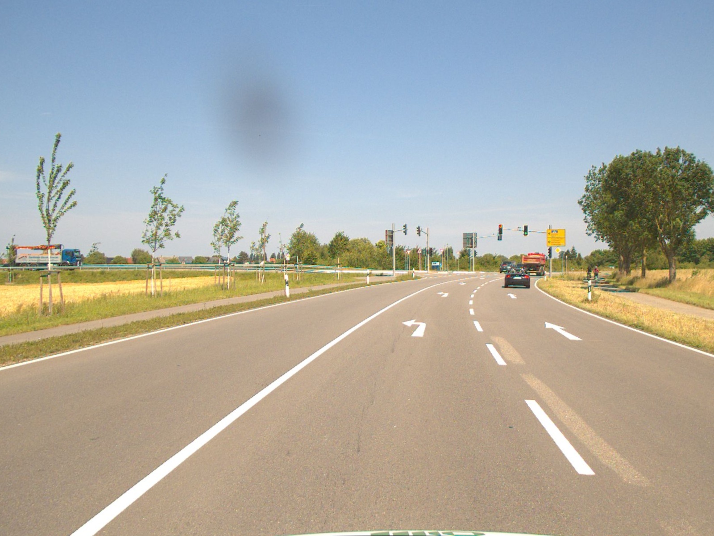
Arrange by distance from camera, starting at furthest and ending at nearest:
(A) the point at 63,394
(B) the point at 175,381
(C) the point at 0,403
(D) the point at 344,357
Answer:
(D) the point at 344,357 > (B) the point at 175,381 > (A) the point at 63,394 > (C) the point at 0,403

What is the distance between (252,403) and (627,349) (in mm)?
8388

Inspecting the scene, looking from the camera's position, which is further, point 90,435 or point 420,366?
point 420,366

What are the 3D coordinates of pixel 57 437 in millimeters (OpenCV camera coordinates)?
(-2581, 1393, 6354)

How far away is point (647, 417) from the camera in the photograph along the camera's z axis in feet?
24.0

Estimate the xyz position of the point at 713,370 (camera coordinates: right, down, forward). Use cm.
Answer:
(547, 151, 1082)

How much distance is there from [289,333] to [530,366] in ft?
20.4

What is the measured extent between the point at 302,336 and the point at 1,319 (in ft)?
42.2

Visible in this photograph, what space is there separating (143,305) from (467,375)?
24.9 m

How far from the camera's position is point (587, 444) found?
245 inches

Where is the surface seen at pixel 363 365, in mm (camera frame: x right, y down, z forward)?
(101, 1421, 11010)

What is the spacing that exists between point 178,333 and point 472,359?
270 inches

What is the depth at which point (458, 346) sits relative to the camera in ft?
45.4

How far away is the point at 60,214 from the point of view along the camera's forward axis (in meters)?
27.0

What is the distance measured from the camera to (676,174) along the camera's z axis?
4765 cm

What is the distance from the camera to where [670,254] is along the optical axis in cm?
4818

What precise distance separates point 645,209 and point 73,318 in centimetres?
3807

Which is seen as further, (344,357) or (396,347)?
(396,347)

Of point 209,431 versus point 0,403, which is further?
point 0,403

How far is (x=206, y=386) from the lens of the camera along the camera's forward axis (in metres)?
8.94

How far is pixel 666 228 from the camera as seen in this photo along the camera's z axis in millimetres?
47302

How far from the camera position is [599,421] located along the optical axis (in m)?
7.07

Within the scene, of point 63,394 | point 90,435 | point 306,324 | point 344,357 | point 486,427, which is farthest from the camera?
point 306,324
